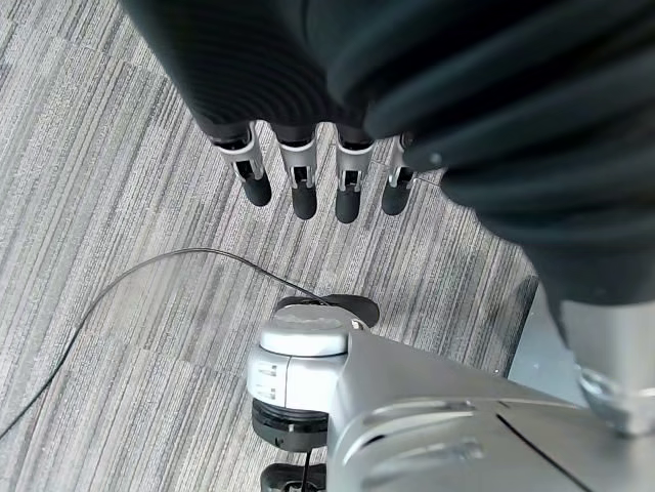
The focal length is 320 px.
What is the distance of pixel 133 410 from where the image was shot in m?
0.499

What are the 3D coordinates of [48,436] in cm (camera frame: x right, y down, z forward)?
(-43.6, 26.2, 48.3)

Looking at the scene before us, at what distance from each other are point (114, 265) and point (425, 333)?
51.9 centimetres

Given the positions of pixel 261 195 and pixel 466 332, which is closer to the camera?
pixel 261 195

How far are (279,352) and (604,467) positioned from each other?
20.7 centimetres

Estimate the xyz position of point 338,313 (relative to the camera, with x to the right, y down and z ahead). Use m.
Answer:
(0.005, 0.050, 0.328)

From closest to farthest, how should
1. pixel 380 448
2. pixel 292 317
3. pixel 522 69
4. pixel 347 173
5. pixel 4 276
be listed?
pixel 522 69
pixel 380 448
pixel 347 173
pixel 292 317
pixel 4 276

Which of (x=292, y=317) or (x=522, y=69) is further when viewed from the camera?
(x=292, y=317)

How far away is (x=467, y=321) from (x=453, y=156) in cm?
56.0

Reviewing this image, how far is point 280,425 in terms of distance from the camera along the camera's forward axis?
254mm

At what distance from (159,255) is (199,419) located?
26.8 cm

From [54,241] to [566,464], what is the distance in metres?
0.640

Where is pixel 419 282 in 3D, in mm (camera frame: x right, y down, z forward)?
(150, 31, 557)

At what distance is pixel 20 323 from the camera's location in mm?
481

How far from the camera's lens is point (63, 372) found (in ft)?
1.601

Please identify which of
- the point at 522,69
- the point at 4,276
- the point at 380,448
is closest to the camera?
the point at 522,69

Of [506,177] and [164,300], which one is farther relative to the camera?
[164,300]

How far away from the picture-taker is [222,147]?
12.5cm

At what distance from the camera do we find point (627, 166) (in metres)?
0.050

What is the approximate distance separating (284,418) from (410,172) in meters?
0.207

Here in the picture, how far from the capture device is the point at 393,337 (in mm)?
547

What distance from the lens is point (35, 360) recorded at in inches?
19.03

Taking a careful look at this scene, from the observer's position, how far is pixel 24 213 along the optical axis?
48.2 cm
